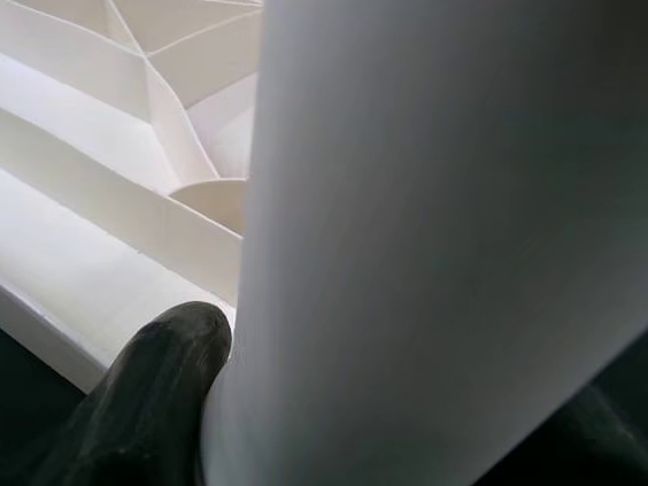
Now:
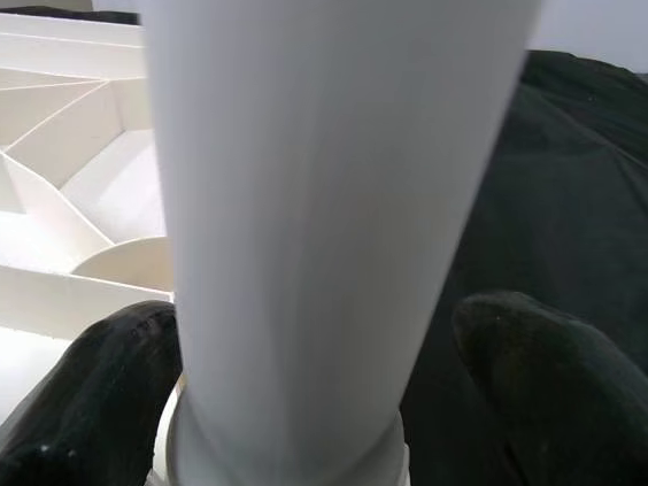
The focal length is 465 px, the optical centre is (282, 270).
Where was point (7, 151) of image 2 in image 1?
[150, 57]
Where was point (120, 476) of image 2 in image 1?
on the gripper
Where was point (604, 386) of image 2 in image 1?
on the gripper
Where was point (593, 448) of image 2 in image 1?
out of view
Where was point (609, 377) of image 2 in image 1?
on the gripper
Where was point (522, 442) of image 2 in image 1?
out of view
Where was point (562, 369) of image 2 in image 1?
on the gripper
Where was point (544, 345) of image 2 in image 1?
on the gripper
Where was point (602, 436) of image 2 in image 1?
out of view
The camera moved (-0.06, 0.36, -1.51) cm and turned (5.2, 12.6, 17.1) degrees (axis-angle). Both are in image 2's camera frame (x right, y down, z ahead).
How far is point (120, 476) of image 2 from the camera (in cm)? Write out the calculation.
In image 1: it moves with the camera, so can't triangulate
Depth by eye ≈ 6.4 cm
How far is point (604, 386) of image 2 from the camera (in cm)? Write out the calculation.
In image 1: it moves with the camera, so can't triangulate
Depth by eye ≈ 6.2 cm
